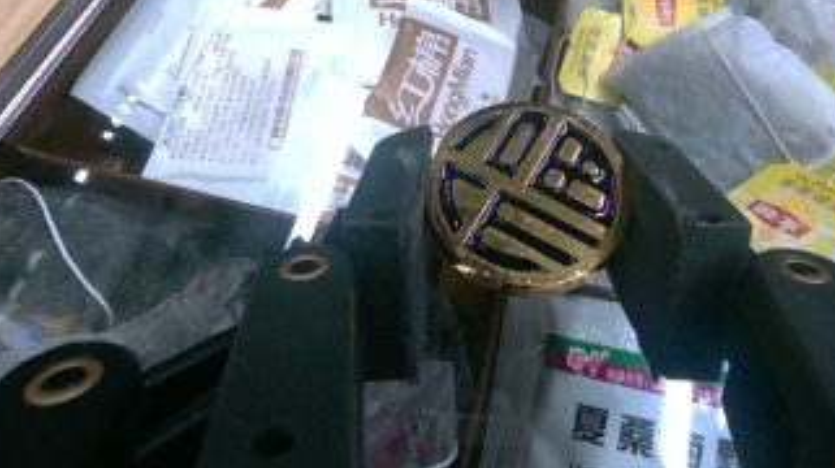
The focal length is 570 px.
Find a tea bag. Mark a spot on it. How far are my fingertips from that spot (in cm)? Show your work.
Where the fingertips would meet: pixel (516, 196), depth ≈ 11.4 cm
Tea bag: pixel (714, 87), depth ≈ 15.0 cm
Forward = object depth − fingertip depth = 15.0 − 11.4 = 3.6 cm
Right of the fingertips ≈ 5.6 cm
Down from the fingertips ≈ -2.7 cm
Distance = √(forward² + right² + down²) = √(3.6² + 5.6² + (-2.7)²) = 7.2 cm
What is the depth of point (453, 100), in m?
0.171
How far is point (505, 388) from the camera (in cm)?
12.1
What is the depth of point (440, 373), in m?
0.105
